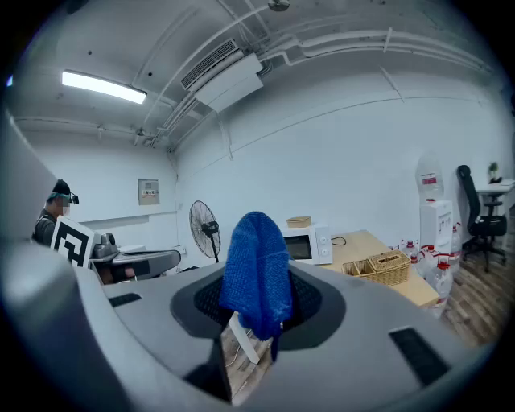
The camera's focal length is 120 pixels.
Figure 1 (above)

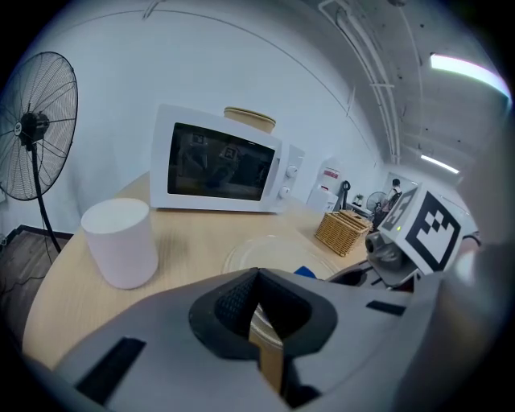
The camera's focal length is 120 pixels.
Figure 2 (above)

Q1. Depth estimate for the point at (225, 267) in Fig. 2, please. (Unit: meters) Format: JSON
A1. {"value_m": 0.19}

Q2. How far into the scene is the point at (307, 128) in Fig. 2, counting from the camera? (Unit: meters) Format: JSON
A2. {"value_m": 1.19}

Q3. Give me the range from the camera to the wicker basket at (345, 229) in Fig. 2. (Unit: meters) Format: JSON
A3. {"value_m": 0.31}

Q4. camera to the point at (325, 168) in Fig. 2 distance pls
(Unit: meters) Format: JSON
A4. {"value_m": 1.50}

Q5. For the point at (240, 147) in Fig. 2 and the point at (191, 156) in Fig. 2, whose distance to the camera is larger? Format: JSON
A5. {"value": "point at (240, 147) in Fig. 2"}

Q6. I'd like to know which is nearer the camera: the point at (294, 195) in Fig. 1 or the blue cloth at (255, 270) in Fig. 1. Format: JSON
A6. {"value": "blue cloth at (255, 270) in Fig. 1"}

